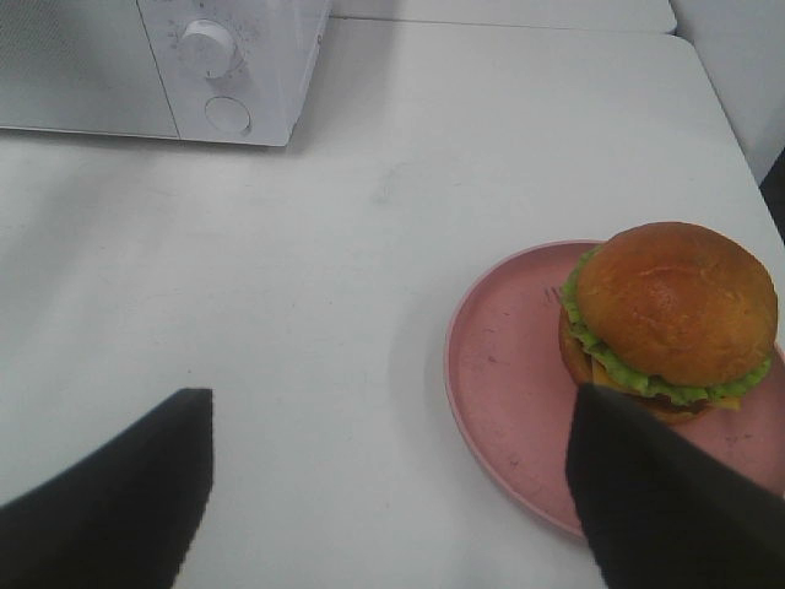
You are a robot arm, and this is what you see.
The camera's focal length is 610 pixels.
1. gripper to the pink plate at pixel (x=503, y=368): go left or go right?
right
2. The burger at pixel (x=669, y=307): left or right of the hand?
right
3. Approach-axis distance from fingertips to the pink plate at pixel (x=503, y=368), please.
about 9.4 inches
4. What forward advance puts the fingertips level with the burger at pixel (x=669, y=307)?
about 6.7 inches
